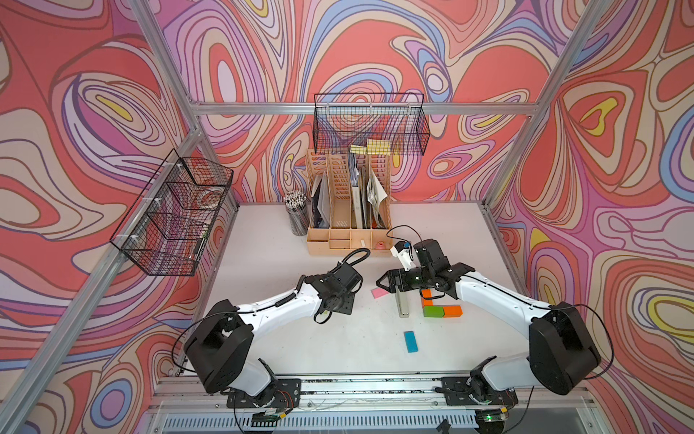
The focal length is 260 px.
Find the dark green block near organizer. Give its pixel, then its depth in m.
(432, 311), 0.913 m
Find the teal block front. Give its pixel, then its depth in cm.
(411, 344), 83.2 cm
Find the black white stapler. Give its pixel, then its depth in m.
(402, 300), 0.898 m
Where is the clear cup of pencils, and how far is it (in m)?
(297, 205), 0.977 m
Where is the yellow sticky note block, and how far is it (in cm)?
(373, 148), 84.4 cm
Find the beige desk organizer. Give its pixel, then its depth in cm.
(351, 193), 88.0 cm
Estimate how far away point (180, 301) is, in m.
0.879
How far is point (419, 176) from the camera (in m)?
1.174
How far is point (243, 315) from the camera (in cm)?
46.0
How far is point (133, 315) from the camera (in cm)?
68.9
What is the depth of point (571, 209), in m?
0.797
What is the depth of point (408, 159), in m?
1.107
